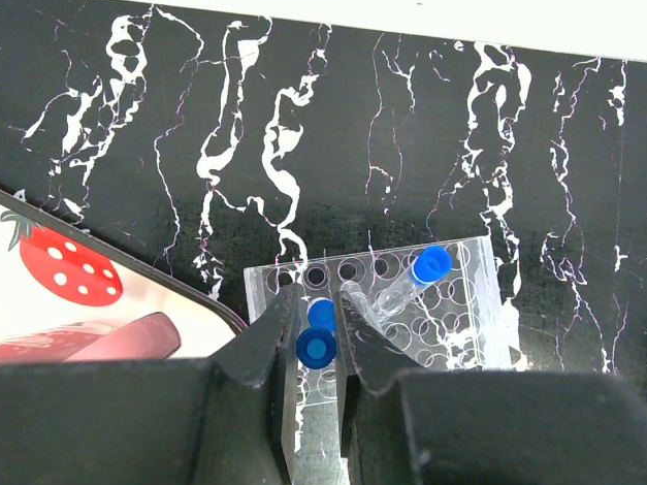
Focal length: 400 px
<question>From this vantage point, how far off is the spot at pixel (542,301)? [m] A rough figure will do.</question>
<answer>The camera is 0.25 m from the spot at pixel (542,301).</answer>
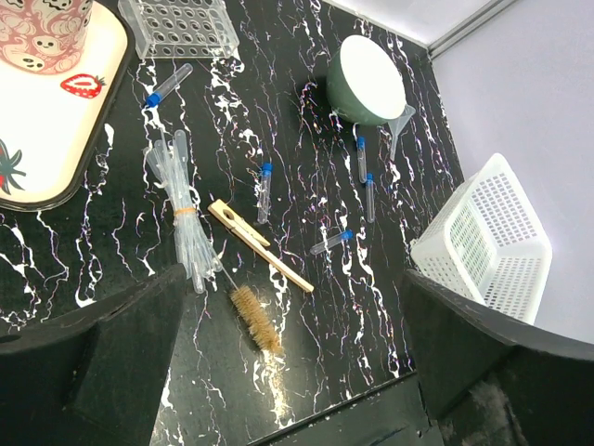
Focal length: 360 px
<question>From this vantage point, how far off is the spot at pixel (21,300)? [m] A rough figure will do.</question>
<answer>The camera is 0.32 m from the spot at pixel (21,300).</answer>
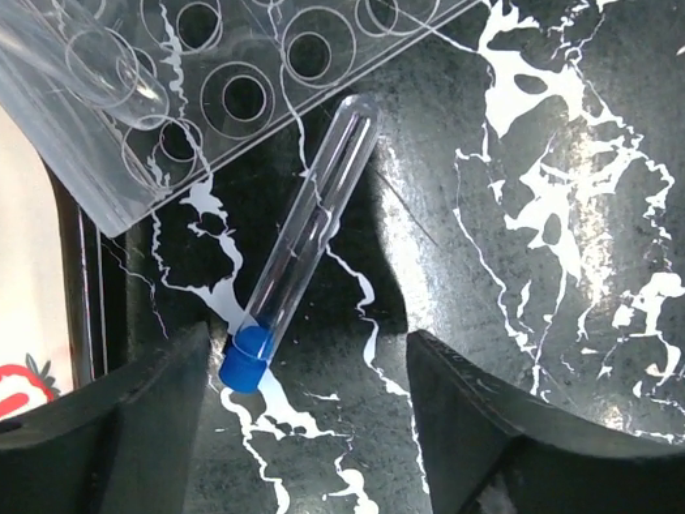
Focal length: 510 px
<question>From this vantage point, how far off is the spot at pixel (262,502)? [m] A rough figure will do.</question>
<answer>The camera is 0.17 m from the spot at pixel (262,502).</answer>
